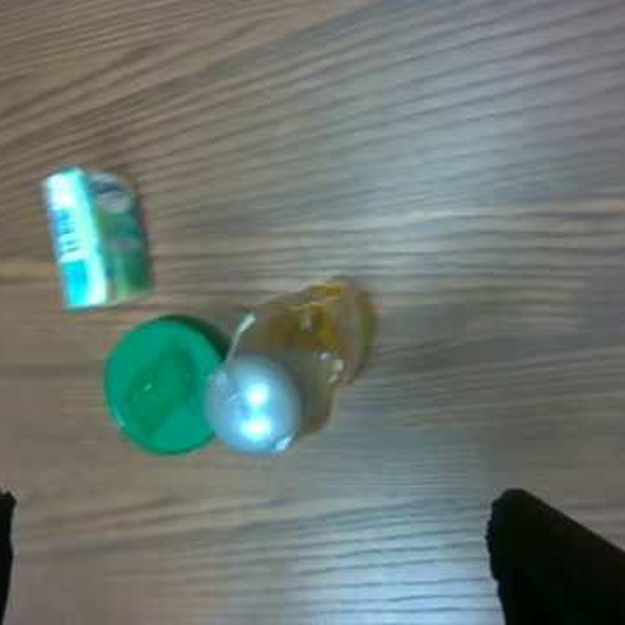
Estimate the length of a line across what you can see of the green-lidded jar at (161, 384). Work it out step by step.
Actual size ≈ 6.6 cm
Edges: (151, 451), (173, 317)
Size in pixels = √((173 − 151)² + (451 − 317)²) = 136 px
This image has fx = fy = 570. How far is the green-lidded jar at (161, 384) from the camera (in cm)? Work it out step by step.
Distance from the camera = focal length × actual size / size in pixels = 570 × 6.6 / 136 = 27.7 cm
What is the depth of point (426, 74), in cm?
30.3
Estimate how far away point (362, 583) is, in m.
0.337
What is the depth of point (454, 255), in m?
0.307
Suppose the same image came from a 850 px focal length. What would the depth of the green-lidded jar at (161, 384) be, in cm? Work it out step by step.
Distance from the camera = focal length × actual size / size in pixels = 850 × 6.6 / 136 = 41.2 cm
